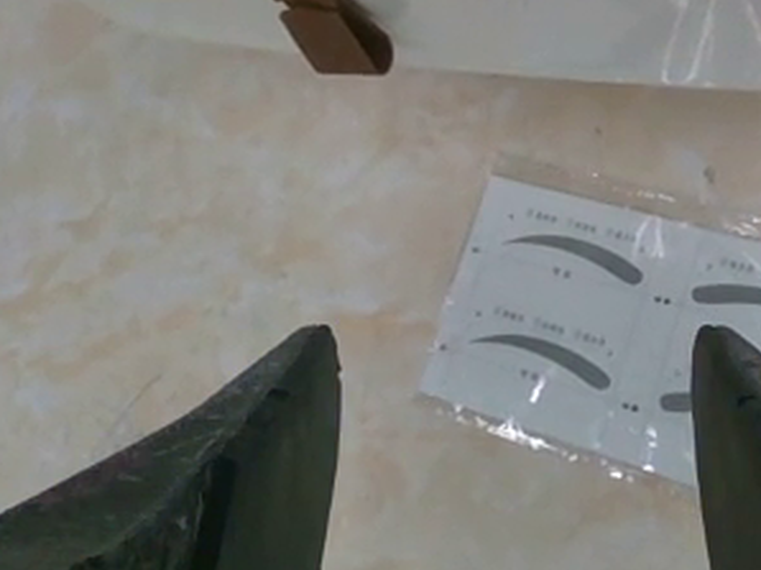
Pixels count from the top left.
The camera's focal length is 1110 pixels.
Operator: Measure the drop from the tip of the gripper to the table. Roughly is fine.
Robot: 21 centimeters.
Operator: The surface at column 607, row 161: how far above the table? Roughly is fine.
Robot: 0 centimeters.
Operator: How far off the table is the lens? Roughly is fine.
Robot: 35 centimeters.
